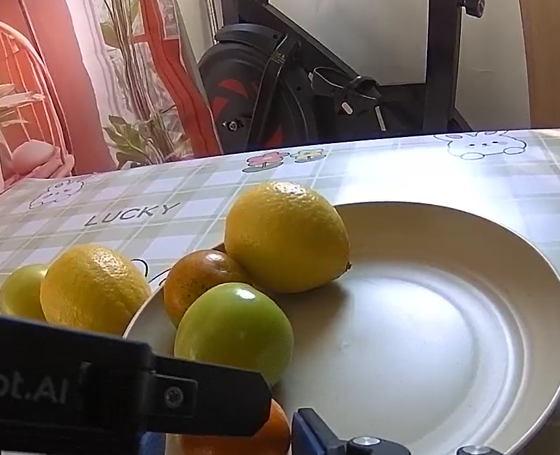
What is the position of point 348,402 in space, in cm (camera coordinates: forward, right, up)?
(18.9, 2.8, -6.8)

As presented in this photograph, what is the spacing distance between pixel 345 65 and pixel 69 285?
994 mm

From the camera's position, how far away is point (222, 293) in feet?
0.634

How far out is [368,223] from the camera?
0.920 ft

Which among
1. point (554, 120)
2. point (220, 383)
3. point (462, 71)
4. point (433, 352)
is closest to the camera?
point (220, 383)

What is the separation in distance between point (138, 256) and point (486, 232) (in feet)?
0.769

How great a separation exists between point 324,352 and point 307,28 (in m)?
1.381

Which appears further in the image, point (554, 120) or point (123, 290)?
point (554, 120)

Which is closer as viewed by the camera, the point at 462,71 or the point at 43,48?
the point at 43,48

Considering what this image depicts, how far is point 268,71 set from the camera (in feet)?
3.916

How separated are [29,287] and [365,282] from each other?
189mm

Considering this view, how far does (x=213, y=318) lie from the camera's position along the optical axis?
18.5cm

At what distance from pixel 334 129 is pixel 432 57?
364 mm

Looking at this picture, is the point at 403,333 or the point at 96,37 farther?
the point at 96,37

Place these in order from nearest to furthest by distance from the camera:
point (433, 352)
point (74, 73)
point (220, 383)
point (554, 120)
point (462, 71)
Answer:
point (220, 383) → point (433, 352) → point (554, 120) → point (74, 73) → point (462, 71)

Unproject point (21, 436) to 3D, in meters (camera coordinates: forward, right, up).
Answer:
(0.065, -0.039, -0.031)

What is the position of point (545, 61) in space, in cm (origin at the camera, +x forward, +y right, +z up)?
(51.4, 31.5, 20.3)

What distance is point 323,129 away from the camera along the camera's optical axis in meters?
1.255

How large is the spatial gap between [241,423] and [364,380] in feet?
0.347

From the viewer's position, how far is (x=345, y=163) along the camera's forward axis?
1.391 ft

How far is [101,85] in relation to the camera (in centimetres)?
94.8

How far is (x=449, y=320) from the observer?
217 millimetres

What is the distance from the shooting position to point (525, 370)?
0.564 ft
